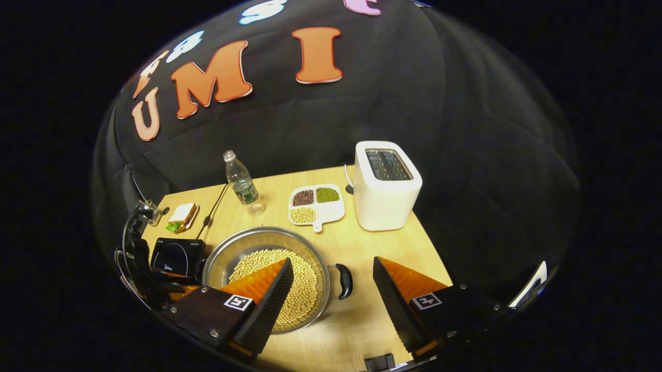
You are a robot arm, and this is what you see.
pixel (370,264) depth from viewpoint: 36.5 centimeters
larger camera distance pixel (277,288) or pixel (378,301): Pixel (378,301)
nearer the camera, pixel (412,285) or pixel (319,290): Pixel (412,285)
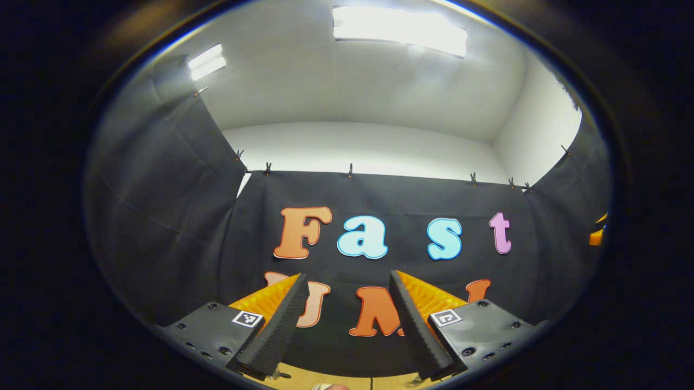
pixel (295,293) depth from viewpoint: 11.6 centimeters
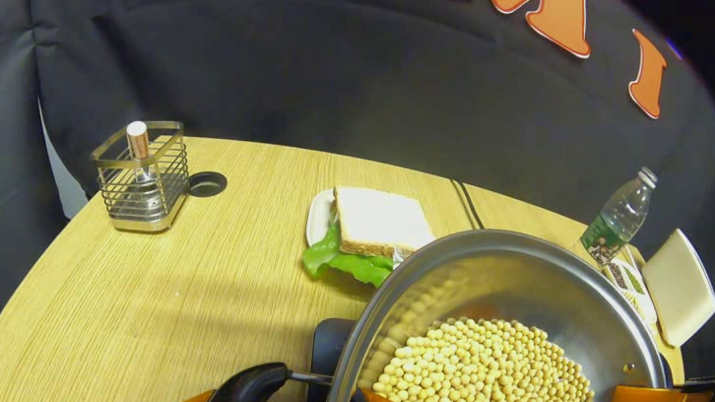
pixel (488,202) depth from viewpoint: 58.1 centimeters
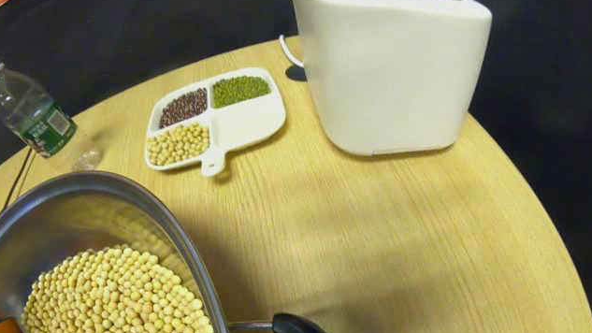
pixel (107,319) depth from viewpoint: 16.1 centimeters
